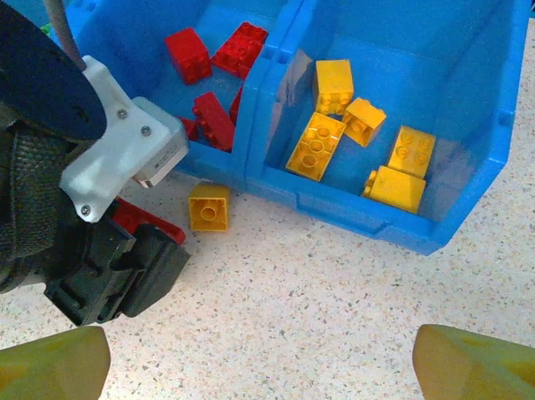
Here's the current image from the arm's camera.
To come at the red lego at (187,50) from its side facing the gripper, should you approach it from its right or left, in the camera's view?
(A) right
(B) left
(A)
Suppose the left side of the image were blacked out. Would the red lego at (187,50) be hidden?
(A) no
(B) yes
(B)
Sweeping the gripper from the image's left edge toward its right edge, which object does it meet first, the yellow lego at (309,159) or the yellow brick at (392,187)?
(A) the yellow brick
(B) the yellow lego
(B)
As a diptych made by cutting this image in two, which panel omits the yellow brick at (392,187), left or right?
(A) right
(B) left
(B)
